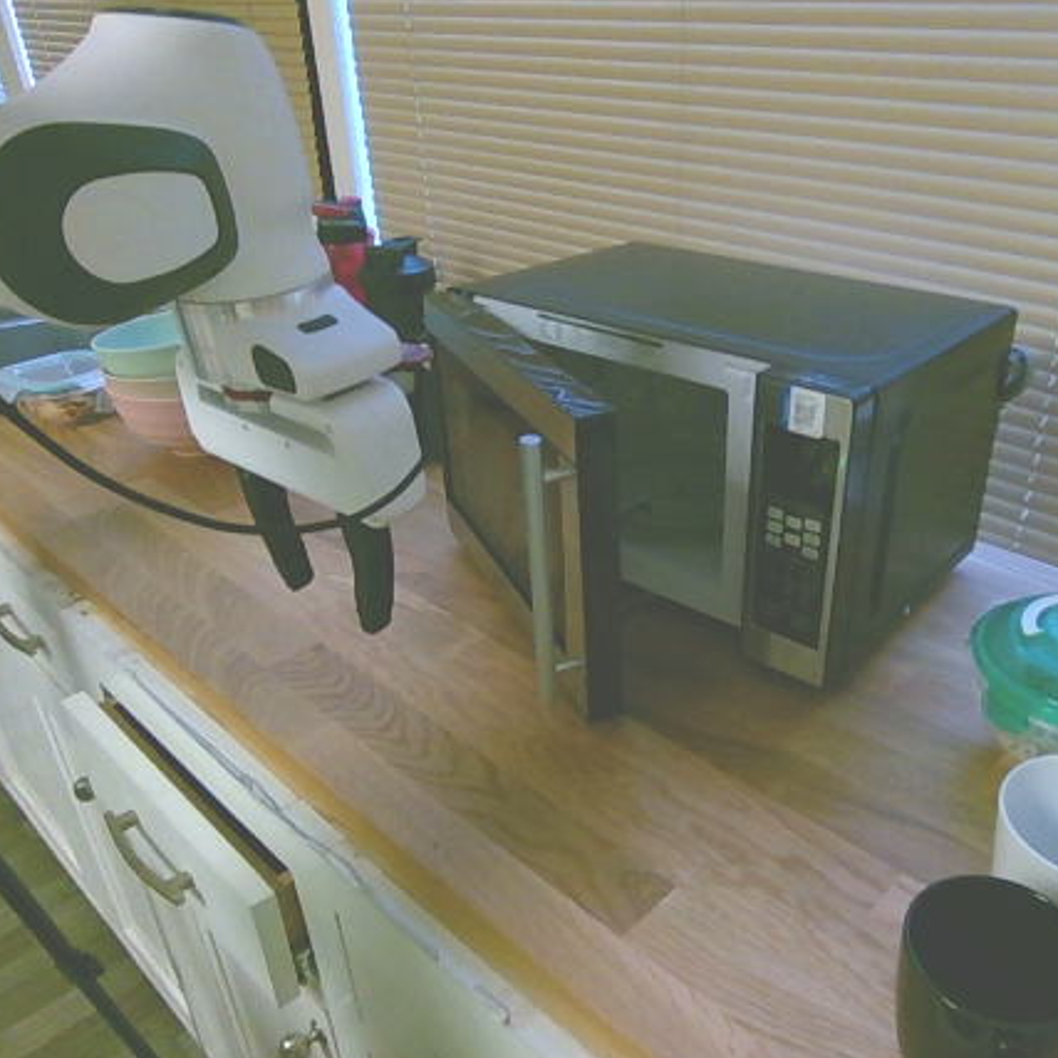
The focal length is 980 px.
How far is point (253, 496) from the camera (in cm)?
64.7
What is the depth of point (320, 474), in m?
0.561
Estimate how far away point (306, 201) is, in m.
0.519
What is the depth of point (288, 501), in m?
0.655
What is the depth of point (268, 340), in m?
0.511
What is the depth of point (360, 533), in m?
0.583
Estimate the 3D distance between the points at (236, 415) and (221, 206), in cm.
15.9
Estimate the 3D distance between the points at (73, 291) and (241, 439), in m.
0.181
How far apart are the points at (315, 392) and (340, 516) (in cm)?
10.1
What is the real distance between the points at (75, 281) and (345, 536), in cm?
20.7
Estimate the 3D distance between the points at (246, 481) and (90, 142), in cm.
26.0
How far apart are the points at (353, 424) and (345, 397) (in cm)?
1.6
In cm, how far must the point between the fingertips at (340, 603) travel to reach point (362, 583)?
6.8
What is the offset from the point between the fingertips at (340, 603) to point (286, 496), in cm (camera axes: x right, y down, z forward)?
-3.3, -7.1, -1.1
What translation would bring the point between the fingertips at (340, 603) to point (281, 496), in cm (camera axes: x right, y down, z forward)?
-3.5, -7.1, -1.4
